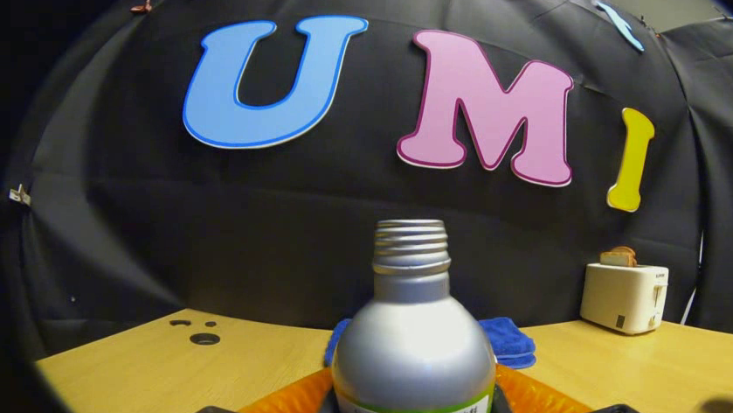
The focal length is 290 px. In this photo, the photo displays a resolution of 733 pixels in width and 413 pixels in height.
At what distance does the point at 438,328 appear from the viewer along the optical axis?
0.078 meters

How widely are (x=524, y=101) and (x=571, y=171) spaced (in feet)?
0.475

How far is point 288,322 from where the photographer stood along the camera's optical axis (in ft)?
1.180

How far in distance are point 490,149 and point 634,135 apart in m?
0.358

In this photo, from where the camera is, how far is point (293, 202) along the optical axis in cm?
34.5

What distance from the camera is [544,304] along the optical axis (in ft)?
1.184

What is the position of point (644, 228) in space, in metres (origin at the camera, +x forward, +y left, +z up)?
(0.359, -0.565, -0.032)

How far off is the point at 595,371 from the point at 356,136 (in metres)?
0.423

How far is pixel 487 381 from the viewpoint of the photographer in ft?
0.238

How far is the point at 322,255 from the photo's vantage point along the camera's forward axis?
0.351 m

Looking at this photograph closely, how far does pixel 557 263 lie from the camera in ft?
1.176

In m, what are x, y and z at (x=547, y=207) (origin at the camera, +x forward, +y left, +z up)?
(0.351, -0.266, 0.004)

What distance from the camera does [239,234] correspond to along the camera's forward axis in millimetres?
347

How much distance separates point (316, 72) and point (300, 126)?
0.285 feet

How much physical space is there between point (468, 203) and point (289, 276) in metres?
0.263

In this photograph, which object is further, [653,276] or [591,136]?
[591,136]

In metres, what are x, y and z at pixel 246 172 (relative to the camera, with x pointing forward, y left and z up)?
(0.339, 0.157, 0.052)

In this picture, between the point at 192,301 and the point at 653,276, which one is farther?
the point at 192,301

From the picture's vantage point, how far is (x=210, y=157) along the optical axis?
0.335m

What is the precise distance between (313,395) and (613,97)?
0.639 meters
